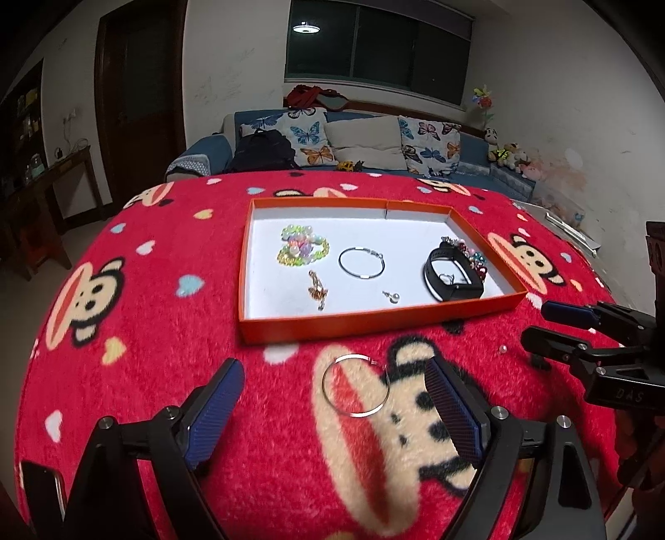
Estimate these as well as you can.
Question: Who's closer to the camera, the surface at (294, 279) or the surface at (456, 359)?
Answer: The surface at (456, 359)

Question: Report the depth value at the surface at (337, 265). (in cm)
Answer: About 26.4 cm

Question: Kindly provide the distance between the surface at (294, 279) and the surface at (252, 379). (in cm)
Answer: About 10.7 cm

